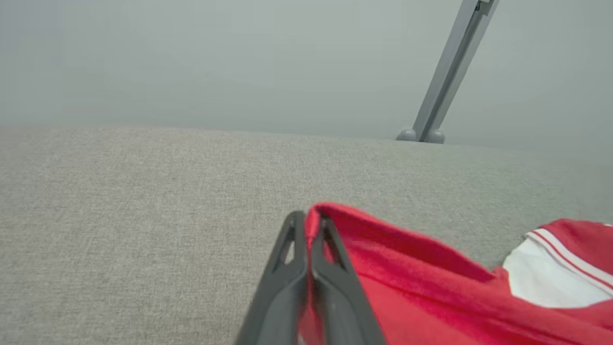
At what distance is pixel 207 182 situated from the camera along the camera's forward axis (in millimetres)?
259

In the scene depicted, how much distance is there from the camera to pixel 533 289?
0.190 metres

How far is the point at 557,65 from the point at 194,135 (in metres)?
0.700

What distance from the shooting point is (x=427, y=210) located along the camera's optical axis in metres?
0.261

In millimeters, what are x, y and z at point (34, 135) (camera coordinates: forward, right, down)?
(304, -253, -35)

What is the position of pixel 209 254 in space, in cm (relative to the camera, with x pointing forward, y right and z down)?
(19.9, -6.0, 5.1)

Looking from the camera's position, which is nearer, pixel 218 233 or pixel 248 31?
pixel 218 233

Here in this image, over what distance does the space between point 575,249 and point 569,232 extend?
0.016m

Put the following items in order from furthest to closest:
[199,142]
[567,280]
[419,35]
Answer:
[419,35] → [199,142] → [567,280]

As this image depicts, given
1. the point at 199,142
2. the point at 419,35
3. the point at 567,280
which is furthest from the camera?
the point at 419,35

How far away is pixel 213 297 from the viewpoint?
0.175 meters

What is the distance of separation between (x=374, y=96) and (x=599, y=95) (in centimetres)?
50.9

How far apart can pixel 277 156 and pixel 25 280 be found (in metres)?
0.198

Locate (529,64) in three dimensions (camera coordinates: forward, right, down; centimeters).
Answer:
(62.7, 43.3, -21.0)

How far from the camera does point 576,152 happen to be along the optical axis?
76.8 centimetres

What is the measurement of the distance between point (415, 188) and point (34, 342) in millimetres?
275

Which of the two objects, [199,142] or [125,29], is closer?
[199,142]

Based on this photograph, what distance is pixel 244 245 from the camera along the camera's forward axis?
0.208 m

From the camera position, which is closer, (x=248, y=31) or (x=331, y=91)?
(x=248, y=31)

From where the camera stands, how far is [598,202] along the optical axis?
31.5cm

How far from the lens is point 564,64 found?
2.074 feet

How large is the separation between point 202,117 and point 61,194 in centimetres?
40.7

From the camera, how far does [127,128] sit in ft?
1.098
